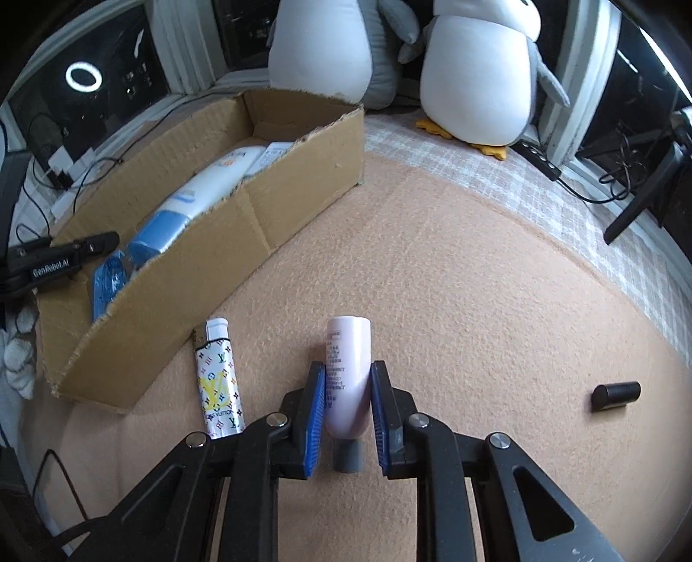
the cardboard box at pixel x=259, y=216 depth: 13 cm
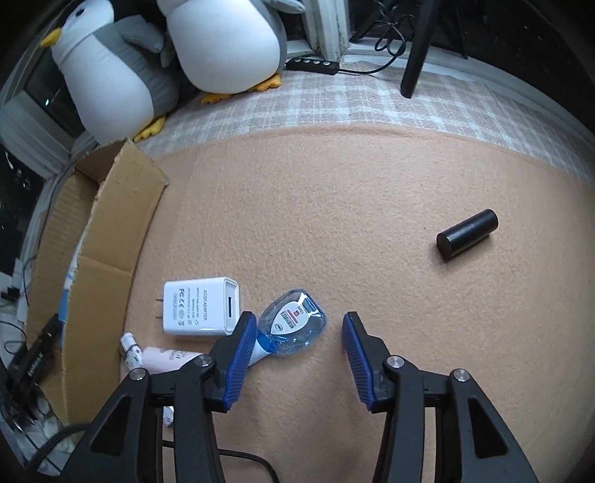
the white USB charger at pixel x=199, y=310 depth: 12 cm
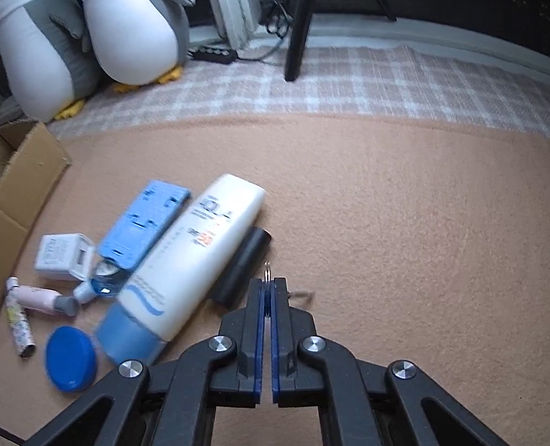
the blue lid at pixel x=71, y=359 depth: 15 cm
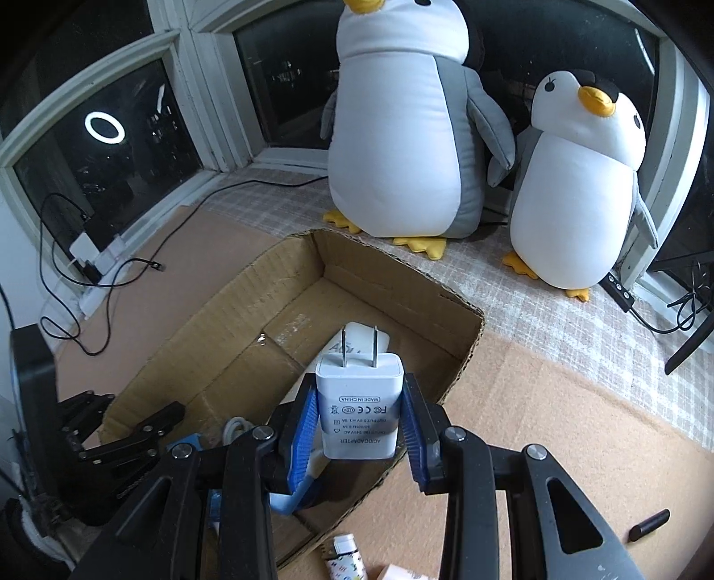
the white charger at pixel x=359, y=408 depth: 10 cm
